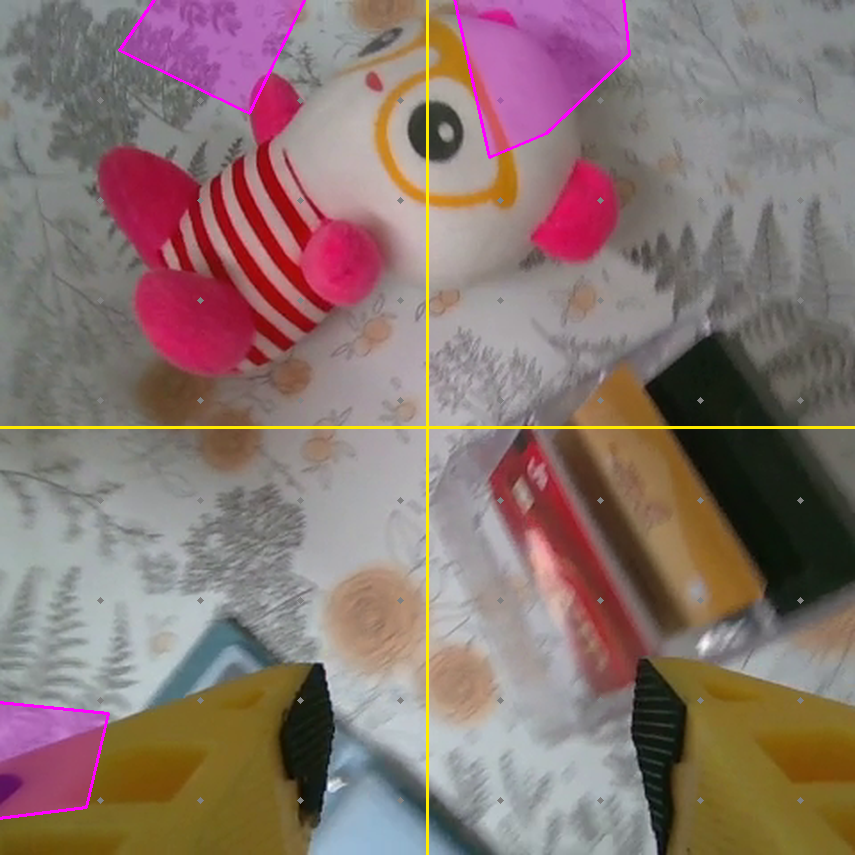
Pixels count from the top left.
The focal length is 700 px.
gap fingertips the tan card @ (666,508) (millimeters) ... 149
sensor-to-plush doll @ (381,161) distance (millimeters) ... 251
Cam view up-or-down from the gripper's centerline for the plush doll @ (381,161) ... up
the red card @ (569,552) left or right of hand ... right
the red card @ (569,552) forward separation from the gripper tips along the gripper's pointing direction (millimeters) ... 129
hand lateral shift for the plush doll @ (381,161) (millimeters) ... left: 33
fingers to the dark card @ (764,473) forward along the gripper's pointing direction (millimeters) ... 114
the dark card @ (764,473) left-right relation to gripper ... right
